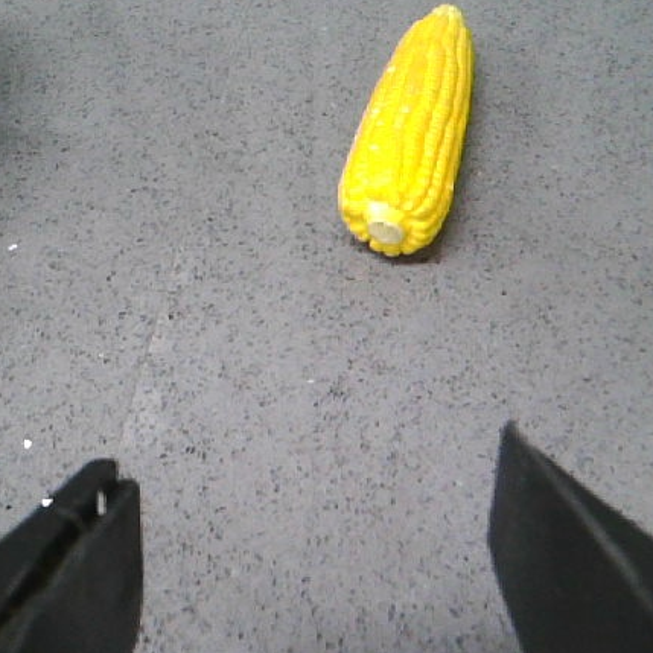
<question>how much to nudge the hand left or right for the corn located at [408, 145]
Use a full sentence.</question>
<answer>Centering the tool tip on the corn located at [408, 145] calls for a sideways translation of 4.6 cm right.</answer>
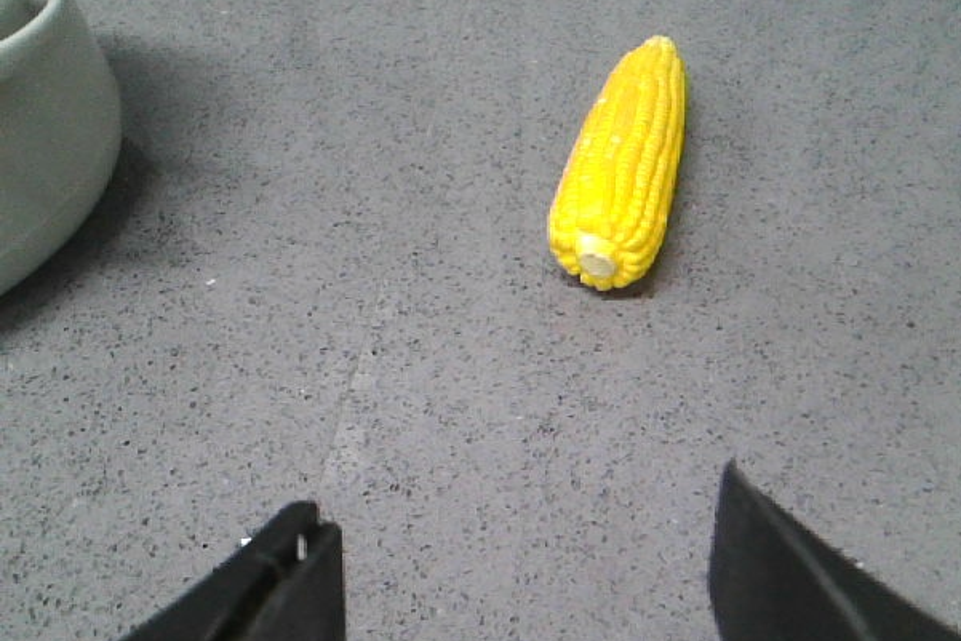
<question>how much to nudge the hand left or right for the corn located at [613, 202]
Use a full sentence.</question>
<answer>Centering the tool tip on the corn located at [613, 202] calls for a sideways translation of 4.1 cm right.</answer>
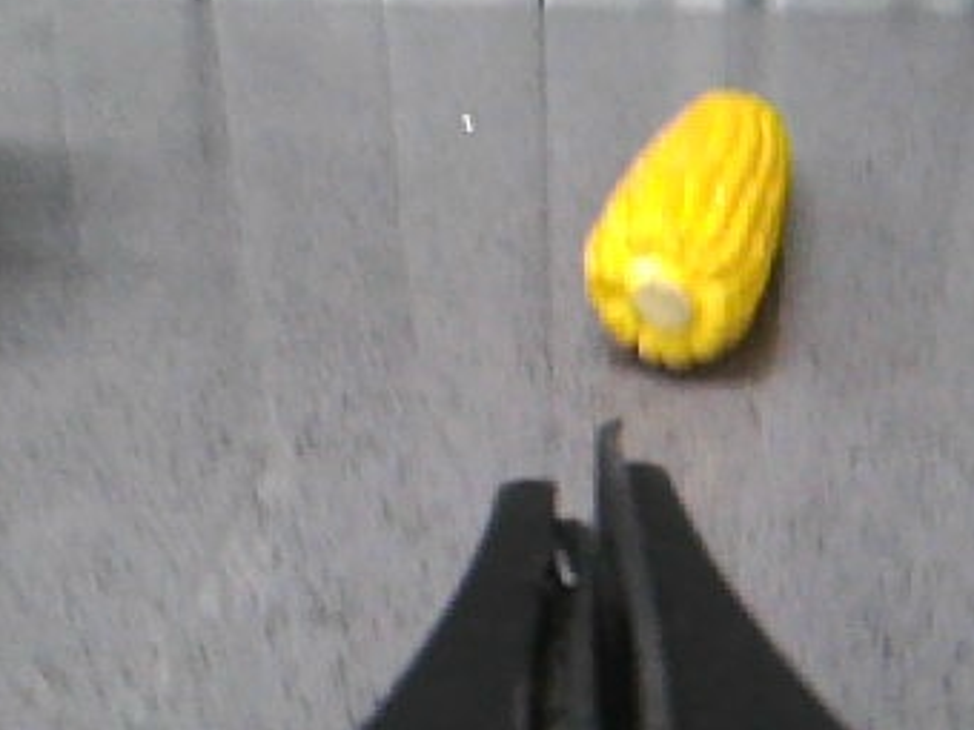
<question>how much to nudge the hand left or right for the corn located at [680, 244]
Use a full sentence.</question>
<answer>Centering the tool tip on the corn located at [680, 244] calls for a sideways translation of 2.8 cm right.</answer>
